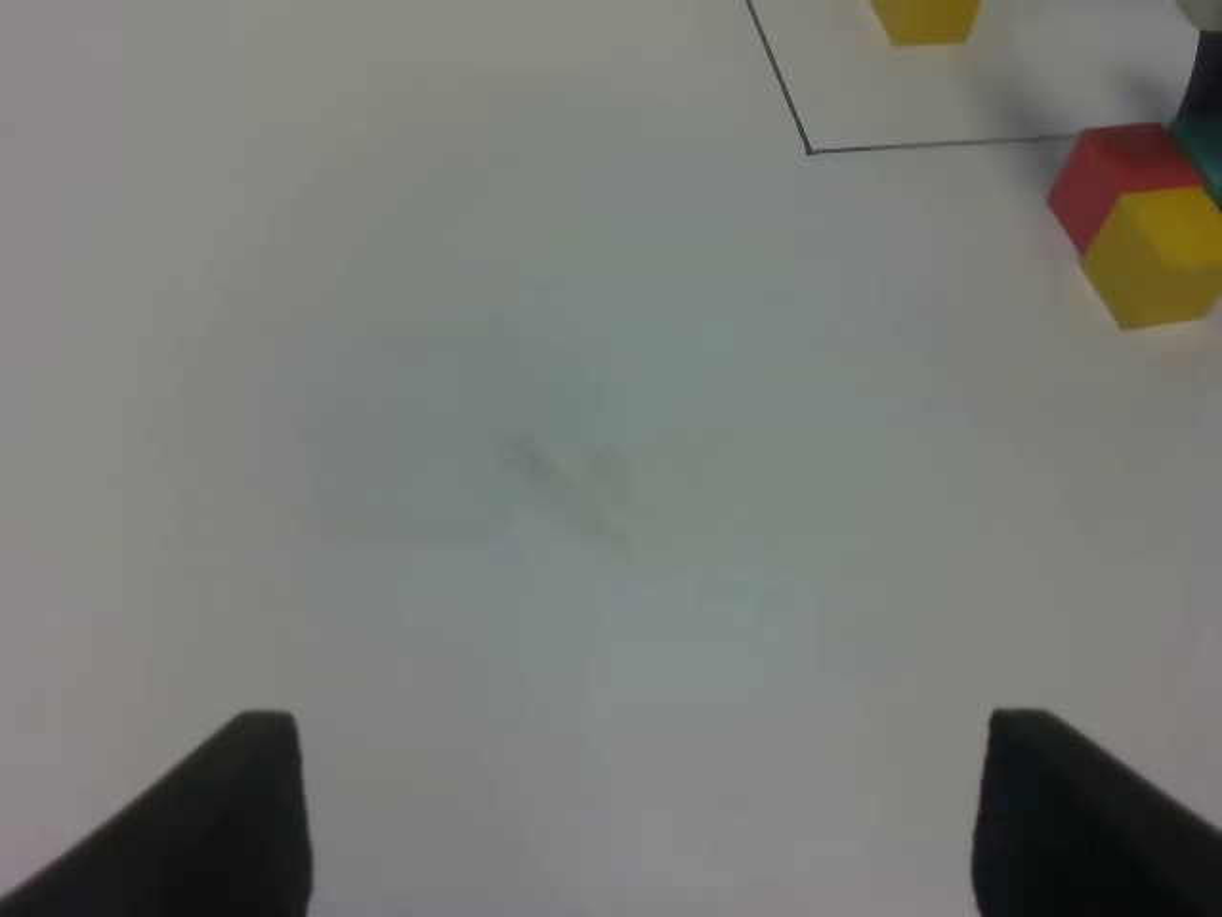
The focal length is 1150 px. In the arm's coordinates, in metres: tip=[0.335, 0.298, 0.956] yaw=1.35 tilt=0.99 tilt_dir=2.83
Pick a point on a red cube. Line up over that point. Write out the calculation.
Red cube: at (1108, 172)
Going straight down, the gripper lands: below the image
Error right in the image: about 0.204 m
Error up in the image: about 0.287 m
Image right, in the arm's axes = (cos(yaw), sin(yaw)) = (cos(1.35), sin(1.35)) = (0.219, 0.976)
Image up, in the arm's axes = (-sin(yaw), cos(yaw)) = (-0.976, 0.219)
Move = error right * image right + error up * image up = 0.204 * (0.219, 0.976) + 0.287 * (-0.976, 0.219) = (-0.235, 0.262) m
Target = tip + move = (0.335, 0.298) + (-0.235, 0.262) = (0.100, 0.560) m
Length of the move = sqrt((-0.235)^2 + 0.262^2) = 0.352 m
Lined up already (within 0.02 m)? 0.352 >= 0.02, so no
